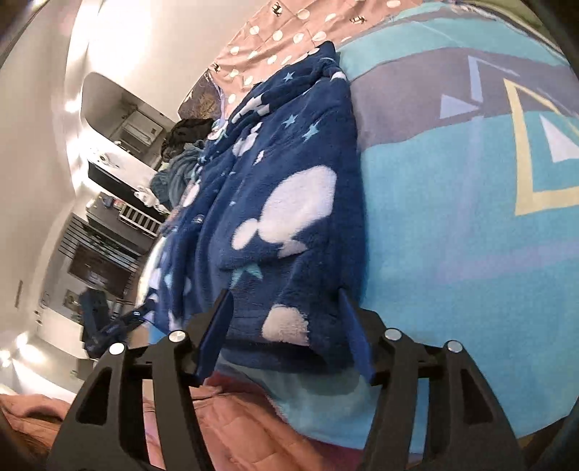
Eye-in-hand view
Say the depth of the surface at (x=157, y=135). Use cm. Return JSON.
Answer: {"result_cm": 340.6}
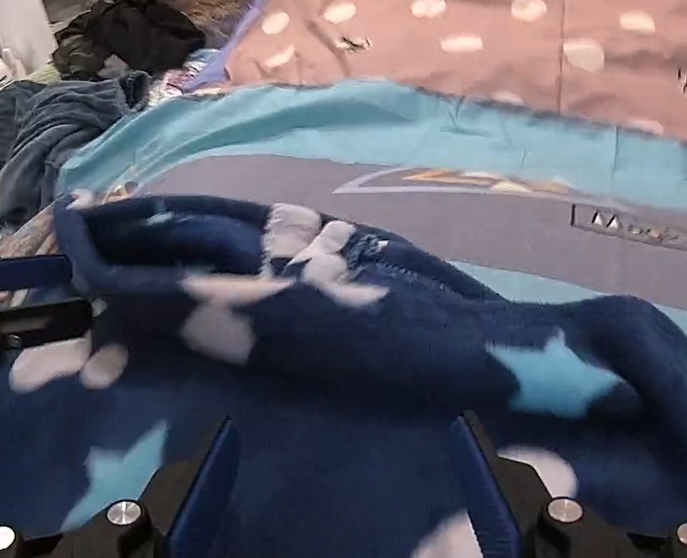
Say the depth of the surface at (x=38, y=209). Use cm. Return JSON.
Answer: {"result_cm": 79.4}
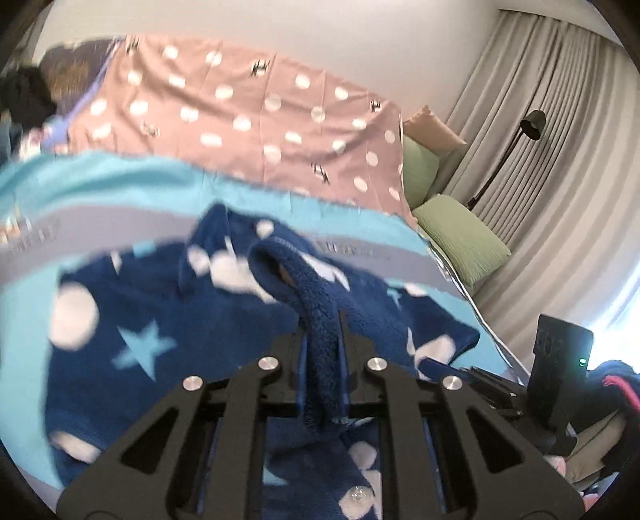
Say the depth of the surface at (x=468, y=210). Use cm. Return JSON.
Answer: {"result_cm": 114.5}
